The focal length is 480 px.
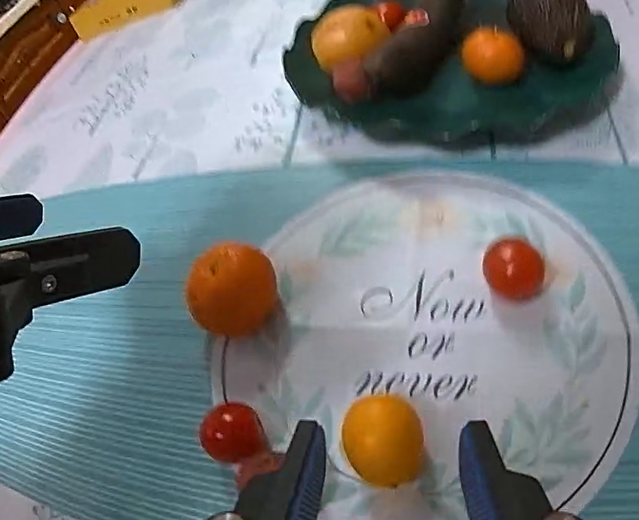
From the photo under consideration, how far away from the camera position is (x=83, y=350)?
0.266 m

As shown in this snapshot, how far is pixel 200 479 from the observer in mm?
202

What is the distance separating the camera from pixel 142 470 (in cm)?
21.2

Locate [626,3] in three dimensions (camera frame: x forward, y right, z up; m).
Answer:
(0.336, 0.273, 0.254)

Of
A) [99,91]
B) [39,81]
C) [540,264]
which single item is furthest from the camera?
[39,81]

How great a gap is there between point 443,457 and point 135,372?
0.554 ft

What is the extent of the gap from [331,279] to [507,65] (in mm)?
174

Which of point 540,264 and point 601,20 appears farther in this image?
point 601,20

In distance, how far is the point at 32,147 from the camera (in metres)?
0.457

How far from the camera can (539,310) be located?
0.202 m

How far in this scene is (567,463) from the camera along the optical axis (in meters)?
0.161

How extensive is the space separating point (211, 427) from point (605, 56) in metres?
0.324

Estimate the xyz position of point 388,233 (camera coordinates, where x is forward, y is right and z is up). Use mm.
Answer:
(250, 36, 14)

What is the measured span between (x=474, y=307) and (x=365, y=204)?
8.8 cm

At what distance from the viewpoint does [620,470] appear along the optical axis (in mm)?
151

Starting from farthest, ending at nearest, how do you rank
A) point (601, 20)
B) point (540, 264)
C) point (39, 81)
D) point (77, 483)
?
point (39, 81)
point (601, 20)
point (77, 483)
point (540, 264)

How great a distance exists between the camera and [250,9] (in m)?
0.478

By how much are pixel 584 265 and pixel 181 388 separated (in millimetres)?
211

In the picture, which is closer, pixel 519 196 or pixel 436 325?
pixel 436 325

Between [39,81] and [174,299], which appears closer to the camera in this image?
[174,299]

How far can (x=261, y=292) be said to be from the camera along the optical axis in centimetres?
22.3

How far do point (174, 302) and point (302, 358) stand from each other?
90mm

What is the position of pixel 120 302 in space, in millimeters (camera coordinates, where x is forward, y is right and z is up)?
(278, -124, -23)
